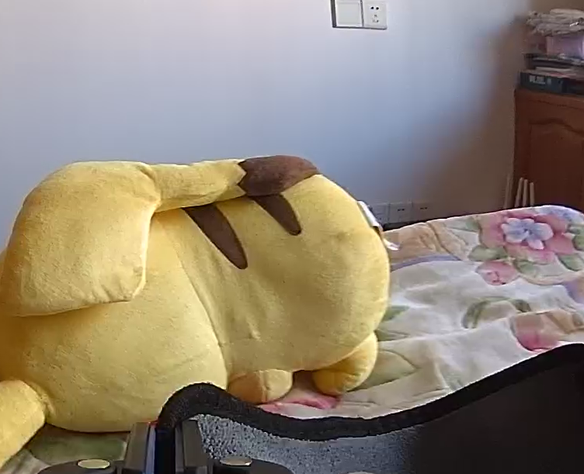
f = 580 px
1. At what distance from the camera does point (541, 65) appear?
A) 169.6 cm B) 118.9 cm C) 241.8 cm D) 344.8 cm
A
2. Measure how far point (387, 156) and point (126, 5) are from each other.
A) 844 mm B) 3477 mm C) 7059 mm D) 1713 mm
A
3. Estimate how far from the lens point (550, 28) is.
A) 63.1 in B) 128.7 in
A
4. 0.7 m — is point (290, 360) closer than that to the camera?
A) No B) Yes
B
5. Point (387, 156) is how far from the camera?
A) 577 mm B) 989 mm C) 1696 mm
C
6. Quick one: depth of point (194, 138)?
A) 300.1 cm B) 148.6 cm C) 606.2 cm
B
